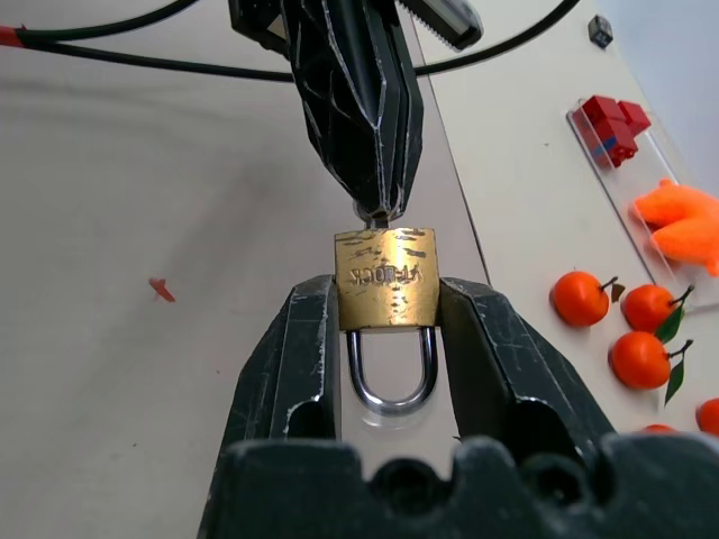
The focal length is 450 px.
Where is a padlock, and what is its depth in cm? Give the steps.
Position in the image: (385, 266)
Opposite edges: (387, 229), (387, 414)
Size in pixels = 414 - 229 = 185 px
Actual size ~ 4.4 cm
Distance = focal length * actual size / size in pixels = 450 * 4.4 / 185 = 10.7 cm
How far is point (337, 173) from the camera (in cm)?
11.6
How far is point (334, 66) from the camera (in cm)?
11.0
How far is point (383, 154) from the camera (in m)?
0.107
